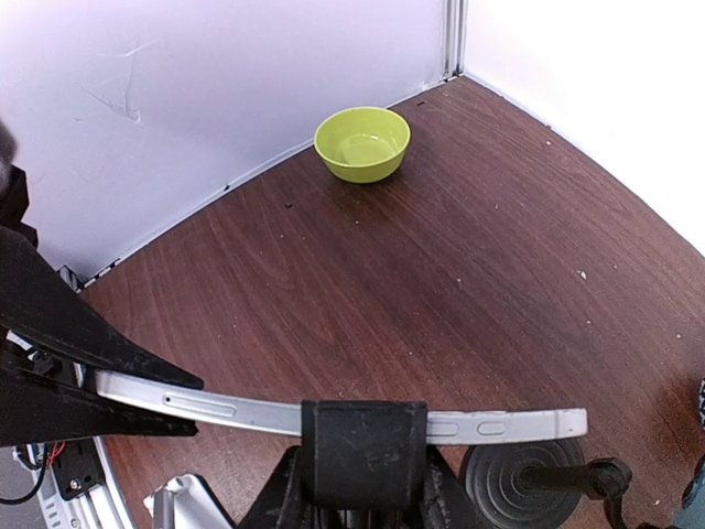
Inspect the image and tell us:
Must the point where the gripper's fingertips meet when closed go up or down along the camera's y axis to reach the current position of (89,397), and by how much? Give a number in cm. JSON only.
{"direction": "up", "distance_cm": 1.9}

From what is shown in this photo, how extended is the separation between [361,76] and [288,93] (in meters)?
0.126

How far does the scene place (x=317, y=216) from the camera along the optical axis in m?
0.429

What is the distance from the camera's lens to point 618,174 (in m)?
0.436

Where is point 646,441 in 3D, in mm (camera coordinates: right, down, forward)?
(275, 171, 253)

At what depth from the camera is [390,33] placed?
19.78 inches

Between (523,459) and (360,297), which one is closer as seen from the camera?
(523,459)

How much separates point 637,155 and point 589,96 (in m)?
0.106

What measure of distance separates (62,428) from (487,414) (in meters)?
0.106

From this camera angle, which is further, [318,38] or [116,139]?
[318,38]

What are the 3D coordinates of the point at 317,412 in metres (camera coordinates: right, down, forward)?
(-0.008, 0.030, 0.071)

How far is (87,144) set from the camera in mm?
356

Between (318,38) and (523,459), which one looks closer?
(523,459)

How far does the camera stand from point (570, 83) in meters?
0.436

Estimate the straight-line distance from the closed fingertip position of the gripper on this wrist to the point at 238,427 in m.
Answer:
0.036

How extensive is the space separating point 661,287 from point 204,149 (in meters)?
0.607

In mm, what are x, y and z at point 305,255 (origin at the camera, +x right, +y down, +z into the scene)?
(-56, -7, 402)

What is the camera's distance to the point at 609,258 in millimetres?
361

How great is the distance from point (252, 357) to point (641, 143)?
1.790ft

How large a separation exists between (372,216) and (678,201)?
419 mm

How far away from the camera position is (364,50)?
19.77 inches

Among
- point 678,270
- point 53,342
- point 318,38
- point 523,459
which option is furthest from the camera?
point 318,38

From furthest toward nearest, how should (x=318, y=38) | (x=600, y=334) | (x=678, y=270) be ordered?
(x=318, y=38), (x=678, y=270), (x=600, y=334)

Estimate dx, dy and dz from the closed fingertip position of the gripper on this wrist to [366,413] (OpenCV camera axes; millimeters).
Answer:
(0, -24, -21)

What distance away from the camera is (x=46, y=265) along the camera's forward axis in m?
0.070

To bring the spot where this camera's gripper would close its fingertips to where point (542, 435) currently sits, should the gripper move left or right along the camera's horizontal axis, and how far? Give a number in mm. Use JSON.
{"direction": "right", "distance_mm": 44}

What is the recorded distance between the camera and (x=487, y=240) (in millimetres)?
389
